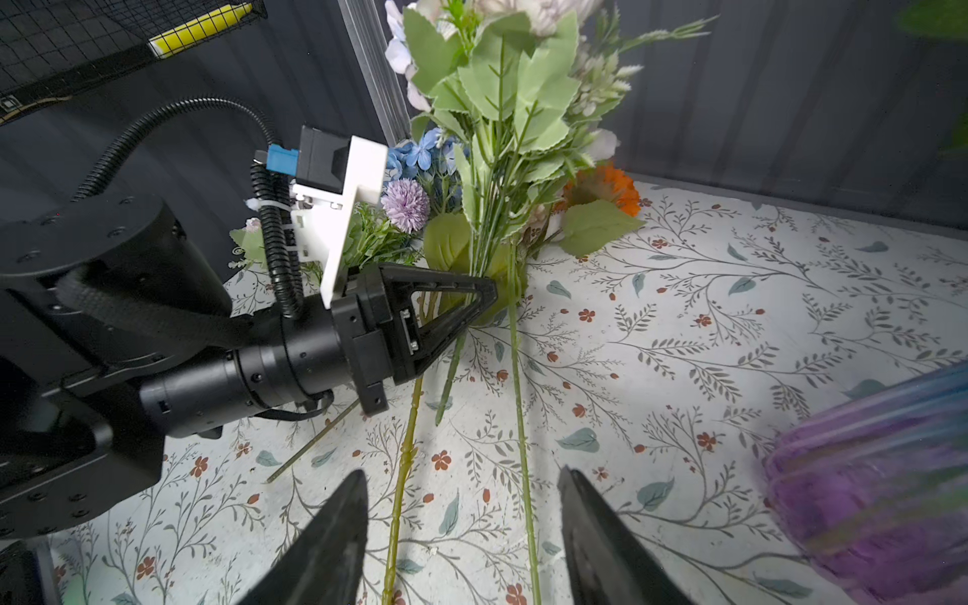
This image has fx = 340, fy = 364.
**In image terms, which way, left or right, should the gripper shift to go from the red flower @ (438,459) over to the broad leaf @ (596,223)?**
Right

**Which direction, left or right from the camera's perspective, does the broad leaf travel if someone pushes it directly toward the red flower @ (438,459)?**
Left

